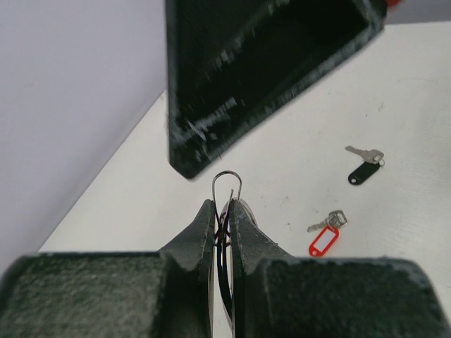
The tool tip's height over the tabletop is 24.7 centimeters.
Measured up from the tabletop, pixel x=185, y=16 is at 33.5 centimeters.
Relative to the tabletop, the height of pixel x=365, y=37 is 31.0 centimeters.
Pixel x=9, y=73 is 25.7 centimeters above the tabletop.
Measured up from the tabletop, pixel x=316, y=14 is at 31.9 centimeters.
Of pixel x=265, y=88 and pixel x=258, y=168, pixel x=258, y=168 is lower.
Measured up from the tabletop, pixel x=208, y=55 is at 32.3 centimeters.
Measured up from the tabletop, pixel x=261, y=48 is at 31.8 centimeters.
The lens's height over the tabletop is 36.7 centimeters.
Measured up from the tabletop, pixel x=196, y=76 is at 32.0 centimeters.
